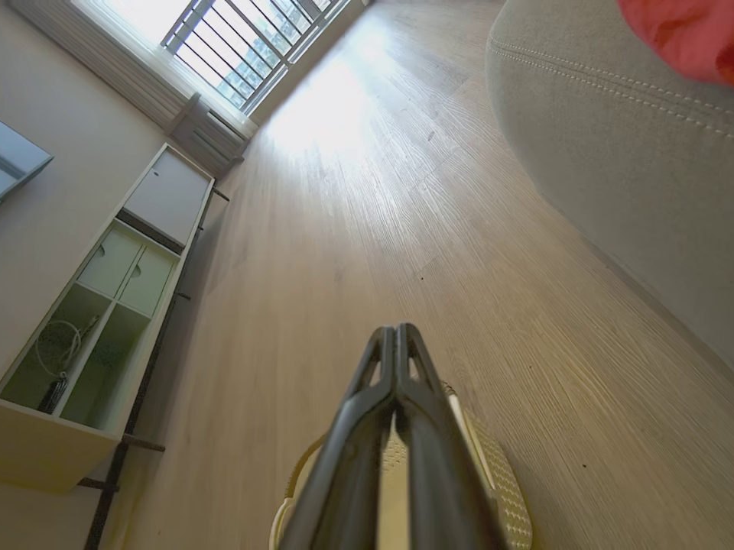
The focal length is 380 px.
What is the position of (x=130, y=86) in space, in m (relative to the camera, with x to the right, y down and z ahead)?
(-1.940, -1.548, 3.145)

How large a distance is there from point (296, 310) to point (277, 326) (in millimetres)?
87

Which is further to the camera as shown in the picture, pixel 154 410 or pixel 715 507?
pixel 154 410

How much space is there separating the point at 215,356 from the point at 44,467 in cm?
55.9

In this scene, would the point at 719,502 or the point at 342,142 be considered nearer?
the point at 719,502

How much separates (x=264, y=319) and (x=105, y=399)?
2.188 feet

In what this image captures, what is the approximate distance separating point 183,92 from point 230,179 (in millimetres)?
828

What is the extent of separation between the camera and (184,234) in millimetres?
2004

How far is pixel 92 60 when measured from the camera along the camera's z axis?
305.8 centimetres

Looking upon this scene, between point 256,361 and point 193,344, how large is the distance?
0.608m

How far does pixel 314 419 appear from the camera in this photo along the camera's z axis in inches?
32.10

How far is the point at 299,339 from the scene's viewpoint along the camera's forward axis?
3.383 ft

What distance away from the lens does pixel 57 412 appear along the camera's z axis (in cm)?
111.8

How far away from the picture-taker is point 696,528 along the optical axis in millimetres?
322

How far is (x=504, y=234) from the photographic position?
0.690 metres

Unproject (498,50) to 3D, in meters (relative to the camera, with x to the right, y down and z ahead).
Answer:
(0.135, -0.230, 0.372)

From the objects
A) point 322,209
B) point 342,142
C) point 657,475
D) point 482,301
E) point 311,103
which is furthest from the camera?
point 311,103

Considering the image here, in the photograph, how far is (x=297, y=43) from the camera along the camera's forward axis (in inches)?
132.24

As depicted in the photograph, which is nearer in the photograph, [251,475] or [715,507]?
[715,507]

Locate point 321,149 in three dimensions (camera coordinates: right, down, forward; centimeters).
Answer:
(-21.4, -59.8, 180.1)

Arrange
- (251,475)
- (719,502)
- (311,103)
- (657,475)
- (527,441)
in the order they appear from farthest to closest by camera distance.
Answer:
(311,103) → (251,475) → (527,441) → (657,475) → (719,502)

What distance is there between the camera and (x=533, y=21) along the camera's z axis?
322 mm

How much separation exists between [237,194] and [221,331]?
1411 millimetres
